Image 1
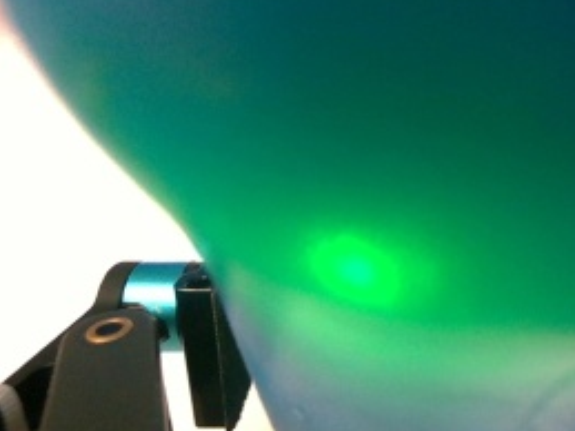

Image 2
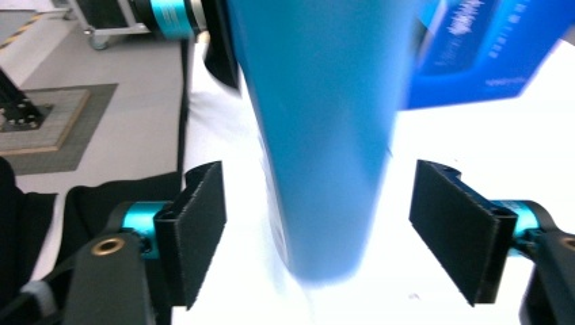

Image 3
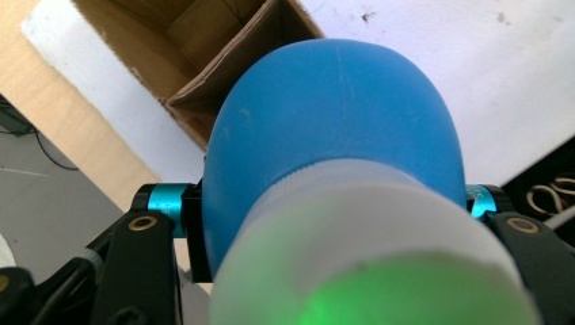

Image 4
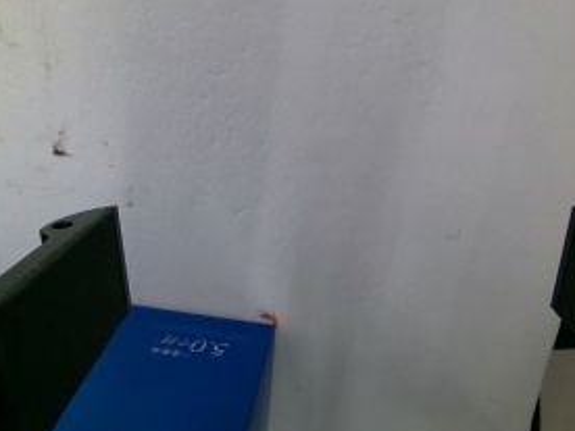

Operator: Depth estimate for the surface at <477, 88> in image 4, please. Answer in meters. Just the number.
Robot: 0.195
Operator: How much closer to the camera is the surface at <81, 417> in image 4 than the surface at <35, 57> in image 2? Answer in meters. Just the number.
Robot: 1.491
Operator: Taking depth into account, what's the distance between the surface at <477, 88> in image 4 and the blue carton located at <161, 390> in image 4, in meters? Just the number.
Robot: 0.186
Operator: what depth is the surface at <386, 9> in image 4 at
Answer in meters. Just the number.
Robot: 0.190
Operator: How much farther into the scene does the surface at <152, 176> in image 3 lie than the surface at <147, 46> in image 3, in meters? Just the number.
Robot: 0.149
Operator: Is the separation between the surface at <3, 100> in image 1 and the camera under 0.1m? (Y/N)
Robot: N
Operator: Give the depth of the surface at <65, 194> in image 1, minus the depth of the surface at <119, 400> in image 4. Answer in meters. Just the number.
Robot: 0.056
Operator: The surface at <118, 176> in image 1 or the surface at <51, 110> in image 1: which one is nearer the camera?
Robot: surface at <118, 176> in image 1
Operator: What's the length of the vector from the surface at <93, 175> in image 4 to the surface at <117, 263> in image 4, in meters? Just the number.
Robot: 0.143
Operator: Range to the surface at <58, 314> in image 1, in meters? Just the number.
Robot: 0.194
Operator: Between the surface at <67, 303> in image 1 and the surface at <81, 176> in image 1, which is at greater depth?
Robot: surface at <81, 176> in image 1
